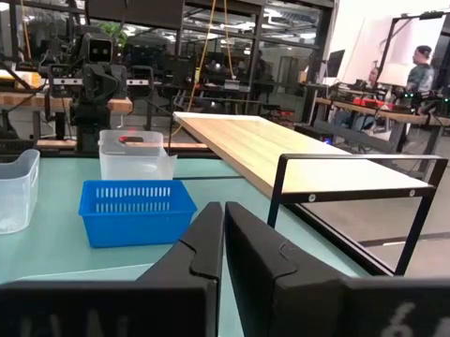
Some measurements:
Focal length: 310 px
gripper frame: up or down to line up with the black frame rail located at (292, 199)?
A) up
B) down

B) down

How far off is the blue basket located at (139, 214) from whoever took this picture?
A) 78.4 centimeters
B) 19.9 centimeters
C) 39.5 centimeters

C) 39.5 centimeters

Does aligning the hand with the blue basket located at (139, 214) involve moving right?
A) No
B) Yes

A) No

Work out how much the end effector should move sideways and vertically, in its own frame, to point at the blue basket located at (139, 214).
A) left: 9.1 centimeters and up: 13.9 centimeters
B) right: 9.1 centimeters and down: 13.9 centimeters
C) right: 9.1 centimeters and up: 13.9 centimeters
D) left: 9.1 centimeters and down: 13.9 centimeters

D) left: 9.1 centimeters and down: 13.9 centimeters

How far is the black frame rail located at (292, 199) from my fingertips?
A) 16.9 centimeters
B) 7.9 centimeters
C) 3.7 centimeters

A) 16.9 centimeters

